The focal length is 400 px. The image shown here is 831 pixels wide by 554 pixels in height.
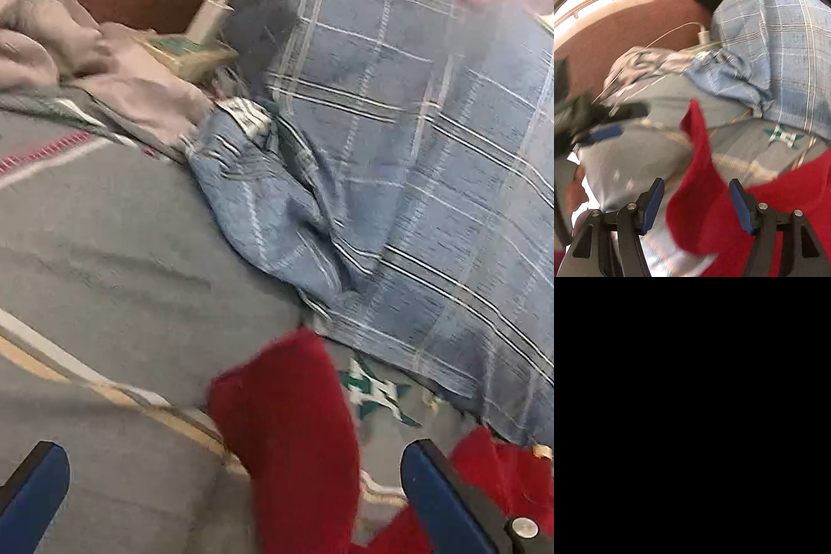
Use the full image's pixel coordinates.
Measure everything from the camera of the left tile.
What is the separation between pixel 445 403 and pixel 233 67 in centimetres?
41.1

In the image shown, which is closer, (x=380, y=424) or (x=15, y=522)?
(x=15, y=522)

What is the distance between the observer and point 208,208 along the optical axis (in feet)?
0.767

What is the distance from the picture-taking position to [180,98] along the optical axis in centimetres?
23.4

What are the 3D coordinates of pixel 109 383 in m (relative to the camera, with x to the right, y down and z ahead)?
(-0.063, 0.039, 0.135)

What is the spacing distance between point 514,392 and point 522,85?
1.101 feet

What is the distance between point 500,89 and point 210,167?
32.5cm

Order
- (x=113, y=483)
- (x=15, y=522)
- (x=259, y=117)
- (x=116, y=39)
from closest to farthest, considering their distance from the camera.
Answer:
(x=15, y=522)
(x=113, y=483)
(x=116, y=39)
(x=259, y=117)

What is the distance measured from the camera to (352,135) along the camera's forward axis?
1.124 ft

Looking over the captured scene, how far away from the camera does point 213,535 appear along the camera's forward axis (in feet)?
0.580

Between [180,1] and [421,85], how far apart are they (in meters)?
0.243

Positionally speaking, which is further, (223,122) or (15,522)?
(223,122)

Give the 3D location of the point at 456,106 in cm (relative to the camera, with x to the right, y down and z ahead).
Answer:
(18.3, -17.5, 34.3)

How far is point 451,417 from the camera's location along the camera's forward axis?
0.370m

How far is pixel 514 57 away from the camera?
1.059 ft

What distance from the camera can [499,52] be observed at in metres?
0.324

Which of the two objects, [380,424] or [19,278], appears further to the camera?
[380,424]

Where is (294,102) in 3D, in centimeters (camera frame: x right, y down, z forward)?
(1.9, -16.3, 34.4)

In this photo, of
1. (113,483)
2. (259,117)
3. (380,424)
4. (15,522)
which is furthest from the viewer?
(380,424)

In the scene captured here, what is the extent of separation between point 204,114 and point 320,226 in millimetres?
129

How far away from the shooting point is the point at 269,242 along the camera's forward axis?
26.0 centimetres

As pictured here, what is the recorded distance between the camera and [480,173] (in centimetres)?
35.1

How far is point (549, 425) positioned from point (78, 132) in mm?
546
